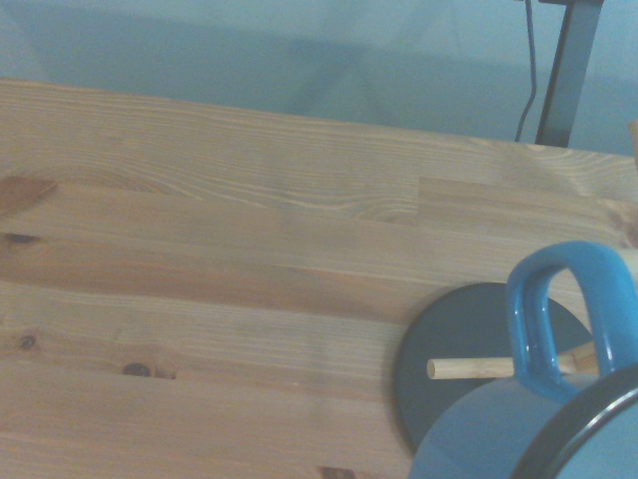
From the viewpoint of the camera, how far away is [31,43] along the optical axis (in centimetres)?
94.8

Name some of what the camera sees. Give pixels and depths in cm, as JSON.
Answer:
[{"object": "blue handle", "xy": [564, 308], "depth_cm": 48.1}]

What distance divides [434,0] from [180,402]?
0.58 metres

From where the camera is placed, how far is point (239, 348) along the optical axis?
0.46 meters

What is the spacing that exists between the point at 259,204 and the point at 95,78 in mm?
632

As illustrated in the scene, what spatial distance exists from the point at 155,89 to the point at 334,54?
306 millimetres

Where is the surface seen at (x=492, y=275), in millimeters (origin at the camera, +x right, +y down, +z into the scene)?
(134, 28, 492)

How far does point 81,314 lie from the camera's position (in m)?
0.46

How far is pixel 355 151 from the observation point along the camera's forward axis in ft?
1.70

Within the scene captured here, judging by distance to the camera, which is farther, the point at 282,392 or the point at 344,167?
the point at 344,167

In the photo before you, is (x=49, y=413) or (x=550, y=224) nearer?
(x=49, y=413)

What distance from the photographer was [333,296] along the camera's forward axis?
475 mm

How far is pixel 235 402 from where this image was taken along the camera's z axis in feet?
1.46

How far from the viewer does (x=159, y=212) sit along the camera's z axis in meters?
0.49

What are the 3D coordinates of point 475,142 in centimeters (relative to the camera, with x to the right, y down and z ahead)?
(13.0, -8.1, 53.1)

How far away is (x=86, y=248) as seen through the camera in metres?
0.47

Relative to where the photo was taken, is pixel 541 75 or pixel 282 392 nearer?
pixel 282 392

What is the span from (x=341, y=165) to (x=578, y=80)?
236 mm
